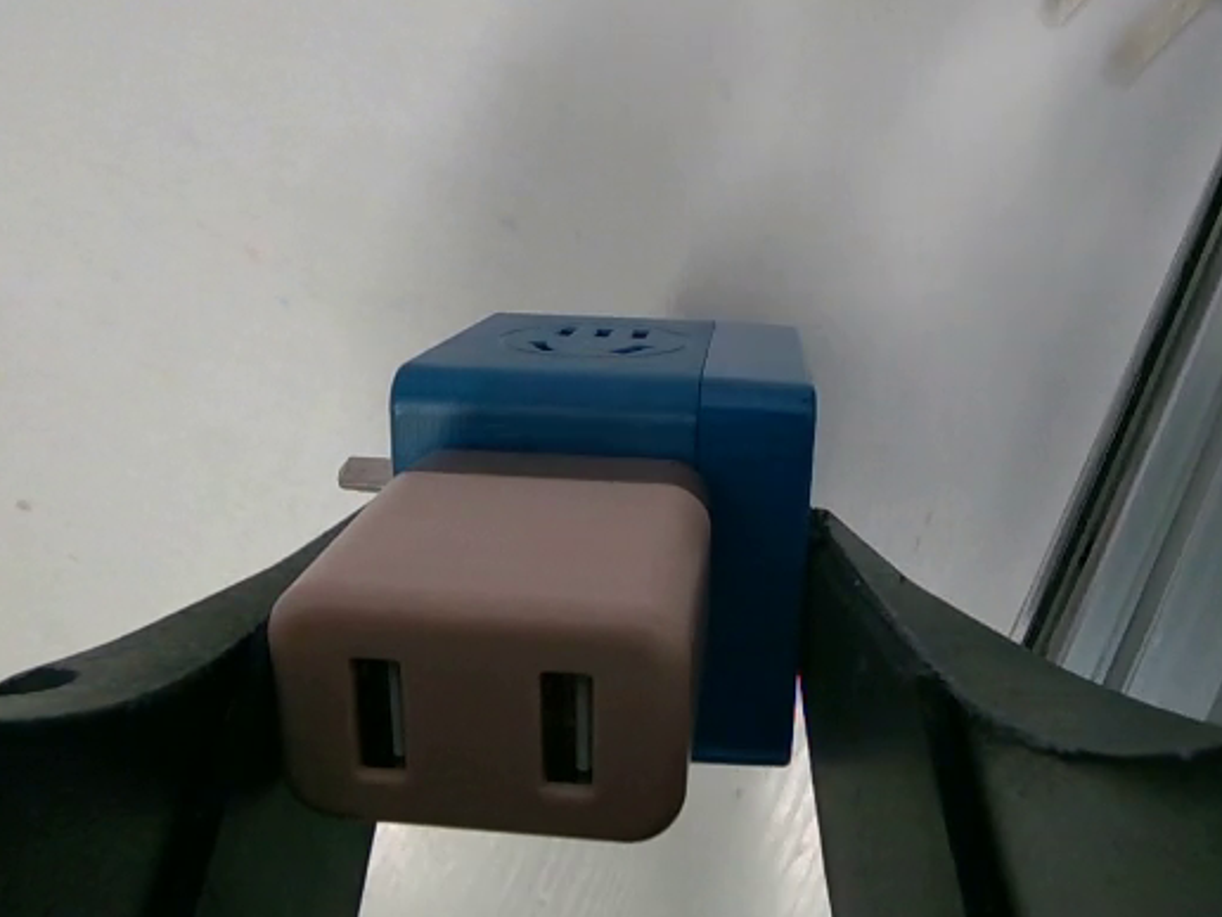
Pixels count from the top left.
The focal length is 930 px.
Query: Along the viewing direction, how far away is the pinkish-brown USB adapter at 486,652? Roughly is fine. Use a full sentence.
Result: Looking through the camera, the pinkish-brown USB adapter at 486,652 is about 0.08 m away.
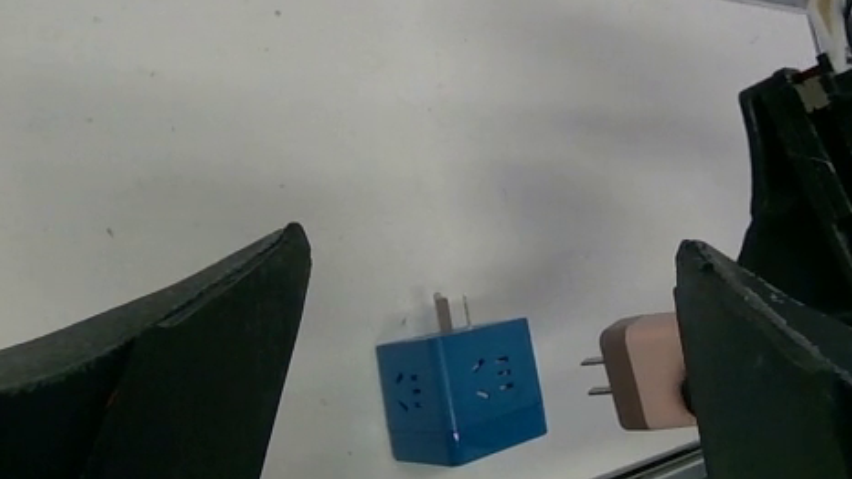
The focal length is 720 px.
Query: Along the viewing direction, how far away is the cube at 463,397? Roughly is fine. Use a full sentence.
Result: Looking through the camera, the cube at 463,397 is about 0.33 m away.
